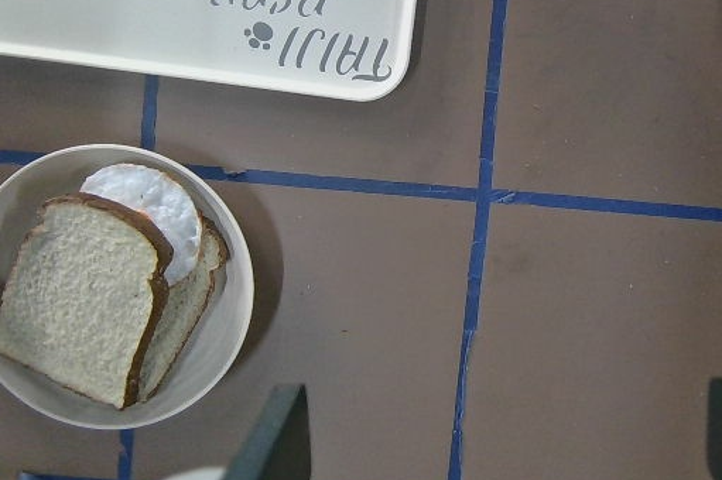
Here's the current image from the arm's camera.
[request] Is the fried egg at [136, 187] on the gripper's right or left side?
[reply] left
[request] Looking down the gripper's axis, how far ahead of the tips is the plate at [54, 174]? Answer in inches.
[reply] 12 inches
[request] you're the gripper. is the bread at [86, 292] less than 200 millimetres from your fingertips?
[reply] no
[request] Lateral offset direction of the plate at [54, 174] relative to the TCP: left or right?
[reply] left
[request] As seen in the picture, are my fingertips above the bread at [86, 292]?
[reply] no
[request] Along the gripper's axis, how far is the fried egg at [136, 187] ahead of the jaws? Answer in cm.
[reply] 29 centimetres
